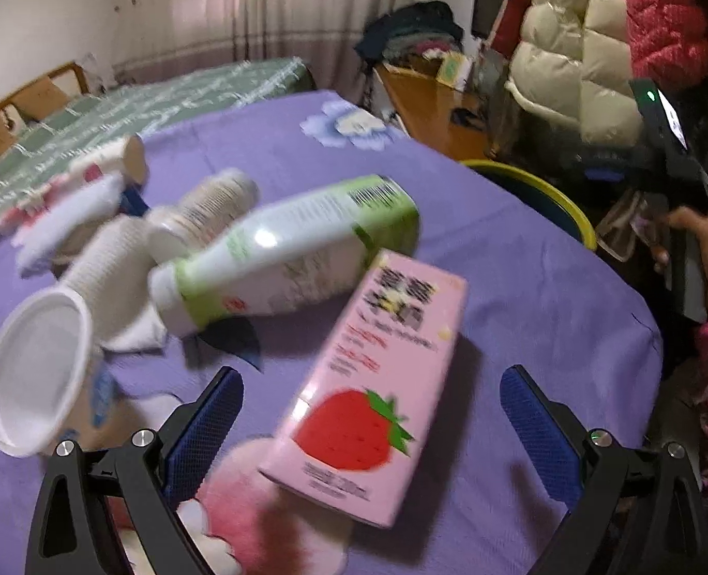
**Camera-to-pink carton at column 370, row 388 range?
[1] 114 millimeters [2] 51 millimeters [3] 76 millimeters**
[1] 114 millimeters

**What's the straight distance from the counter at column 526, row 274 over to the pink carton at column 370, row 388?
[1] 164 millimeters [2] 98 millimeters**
[1] 164 millimeters

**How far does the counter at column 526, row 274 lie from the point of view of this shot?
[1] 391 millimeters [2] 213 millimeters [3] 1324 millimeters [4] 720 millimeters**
[2] 213 millimeters

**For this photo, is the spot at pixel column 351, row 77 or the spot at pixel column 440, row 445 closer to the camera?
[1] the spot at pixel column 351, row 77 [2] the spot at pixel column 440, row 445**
[2] the spot at pixel column 440, row 445

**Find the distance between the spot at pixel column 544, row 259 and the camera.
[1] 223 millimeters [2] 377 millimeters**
[1] 223 millimeters

